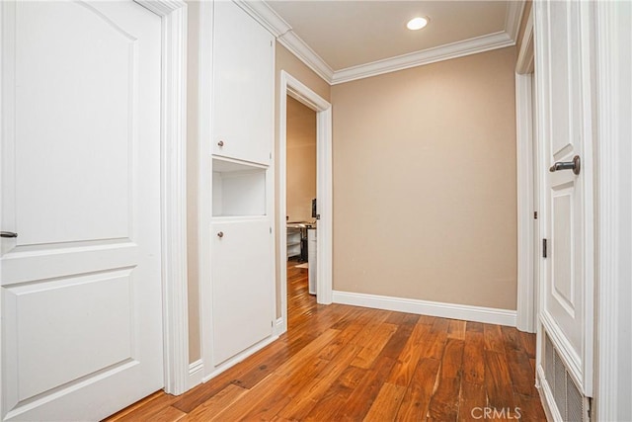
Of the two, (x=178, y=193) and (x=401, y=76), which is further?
(x=401, y=76)

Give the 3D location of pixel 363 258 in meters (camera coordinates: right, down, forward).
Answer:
(0.51, 0.51, 3.23)

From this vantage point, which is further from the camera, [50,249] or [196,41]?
[196,41]

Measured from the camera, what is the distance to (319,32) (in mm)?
2551

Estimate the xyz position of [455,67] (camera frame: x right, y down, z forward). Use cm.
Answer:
(131, -134, 282)

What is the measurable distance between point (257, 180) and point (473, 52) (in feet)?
7.42

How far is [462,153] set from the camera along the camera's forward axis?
2.78 metres

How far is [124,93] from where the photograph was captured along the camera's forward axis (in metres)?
1.52

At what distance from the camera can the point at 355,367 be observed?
6.32 feet

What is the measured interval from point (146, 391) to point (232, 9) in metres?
2.35

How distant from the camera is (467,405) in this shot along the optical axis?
1533mm

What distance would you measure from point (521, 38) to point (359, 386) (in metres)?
2.75

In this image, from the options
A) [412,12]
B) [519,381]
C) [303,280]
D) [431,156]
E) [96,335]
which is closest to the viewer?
[96,335]

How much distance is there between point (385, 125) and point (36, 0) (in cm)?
265

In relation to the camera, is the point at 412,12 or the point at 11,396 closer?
the point at 11,396

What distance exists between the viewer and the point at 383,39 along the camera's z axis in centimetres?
266

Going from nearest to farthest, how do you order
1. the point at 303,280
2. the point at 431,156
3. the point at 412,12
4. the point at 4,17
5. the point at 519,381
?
the point at 4,17 < the point at 519,381 < the point at 412,12 < the point at 431,156 < the point at 303,280

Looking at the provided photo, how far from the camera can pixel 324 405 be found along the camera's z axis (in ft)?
5.04

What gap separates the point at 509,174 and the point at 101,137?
9.63ft

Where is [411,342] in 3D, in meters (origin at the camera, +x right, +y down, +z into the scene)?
(0.73, 1.00, 2.30)

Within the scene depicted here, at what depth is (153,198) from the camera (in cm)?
164

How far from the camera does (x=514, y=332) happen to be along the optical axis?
2463mm

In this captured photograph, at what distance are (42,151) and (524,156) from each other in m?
3.13
